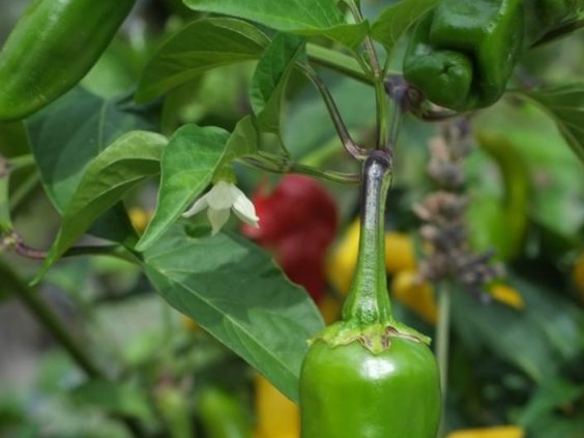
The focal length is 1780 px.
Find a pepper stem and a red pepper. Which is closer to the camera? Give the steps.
Pepper stem: at (371, 247), depth ≈ 34.5 cm
Red pepper: at (297, 229), depth ≈ 58.0 cm
Compare the depths: 34.5 < 58.0
Answer: pepper stem
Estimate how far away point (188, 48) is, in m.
0.362
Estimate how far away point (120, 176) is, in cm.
35.7
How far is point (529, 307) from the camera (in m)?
0.549
